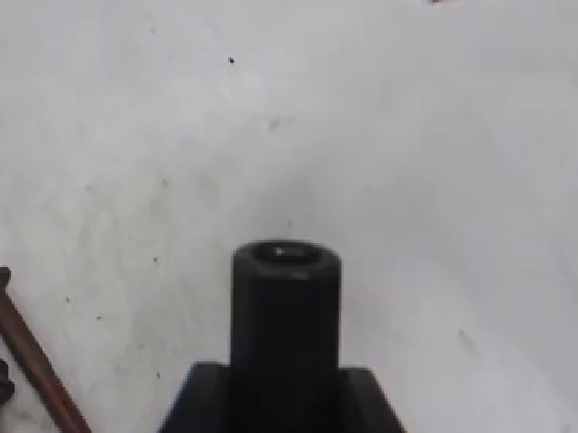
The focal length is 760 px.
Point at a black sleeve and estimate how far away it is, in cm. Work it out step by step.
Position in the image: (282, 324)
Edge pixels: (229, 395), (336, 396)
Apparent span = sqrt((336 - 229)^2 + (396 - 395)^2) = 107 px
Actual span ≈ 1.5 cm
Distance = focal length * actual span / apparent span = 760 * 1.5 / 107 = 10.7 cm
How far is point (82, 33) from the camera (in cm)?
36.6
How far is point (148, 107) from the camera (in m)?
0.354
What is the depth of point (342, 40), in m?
0.438
